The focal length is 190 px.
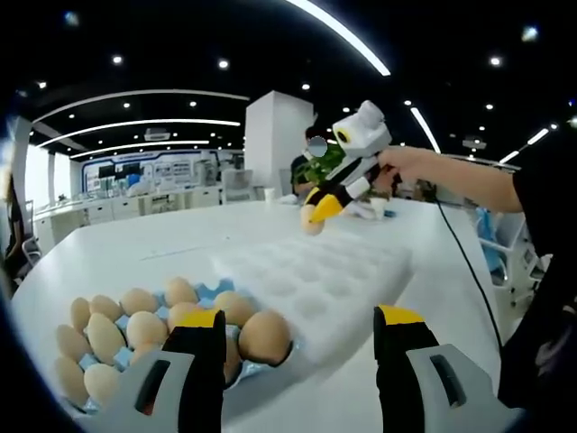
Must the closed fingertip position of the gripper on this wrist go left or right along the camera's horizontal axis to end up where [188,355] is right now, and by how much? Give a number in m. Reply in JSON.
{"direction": "left", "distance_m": 0.038}

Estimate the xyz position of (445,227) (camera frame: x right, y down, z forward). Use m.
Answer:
(0.590, 0.025, 0.584)

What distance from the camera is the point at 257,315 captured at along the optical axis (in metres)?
0.141

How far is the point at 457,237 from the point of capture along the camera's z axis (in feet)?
1.513

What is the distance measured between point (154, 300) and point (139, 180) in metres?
3.513

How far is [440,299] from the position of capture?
203 mm

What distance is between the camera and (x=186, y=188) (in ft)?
8.418

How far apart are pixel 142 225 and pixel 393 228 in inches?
37.24

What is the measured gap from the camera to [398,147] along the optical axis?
25.9 centimetres

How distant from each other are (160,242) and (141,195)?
2.325m

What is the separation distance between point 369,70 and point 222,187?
3.176 meters

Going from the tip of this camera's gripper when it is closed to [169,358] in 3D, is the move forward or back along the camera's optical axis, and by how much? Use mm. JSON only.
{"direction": "back", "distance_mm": 79}

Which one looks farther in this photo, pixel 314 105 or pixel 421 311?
pixel 314 105

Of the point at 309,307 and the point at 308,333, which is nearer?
the point at 308,333

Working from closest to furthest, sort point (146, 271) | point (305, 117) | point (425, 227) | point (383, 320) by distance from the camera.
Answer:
1. point (383, 320)
2. point (146, 271)
3. point (425, 227)
4. point (305, 117)

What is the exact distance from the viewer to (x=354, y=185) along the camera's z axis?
0.255 meters

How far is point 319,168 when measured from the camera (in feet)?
2.586

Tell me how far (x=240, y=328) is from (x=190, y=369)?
0.111 meters

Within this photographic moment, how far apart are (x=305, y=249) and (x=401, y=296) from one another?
0.185 meters

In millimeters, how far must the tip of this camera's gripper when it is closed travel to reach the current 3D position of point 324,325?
62

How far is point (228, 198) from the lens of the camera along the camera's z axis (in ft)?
9.298

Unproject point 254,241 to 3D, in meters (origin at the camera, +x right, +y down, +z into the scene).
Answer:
(-0.102, 0.050, 0.469)

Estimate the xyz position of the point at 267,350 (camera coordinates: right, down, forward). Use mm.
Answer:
(-21, 94, 117)

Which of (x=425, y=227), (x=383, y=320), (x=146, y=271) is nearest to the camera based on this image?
(x=383, y=320)

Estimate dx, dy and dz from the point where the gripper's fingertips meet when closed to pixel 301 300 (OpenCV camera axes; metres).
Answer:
(0.009, 0.035, 0.070)

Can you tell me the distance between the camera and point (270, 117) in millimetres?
3184

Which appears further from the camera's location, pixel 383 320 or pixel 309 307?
pixel 309 307
